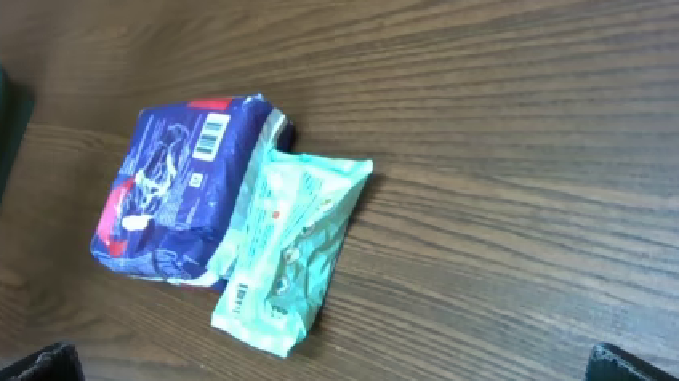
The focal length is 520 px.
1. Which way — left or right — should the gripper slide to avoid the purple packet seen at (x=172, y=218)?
right
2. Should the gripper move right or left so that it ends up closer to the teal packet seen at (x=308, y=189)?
left
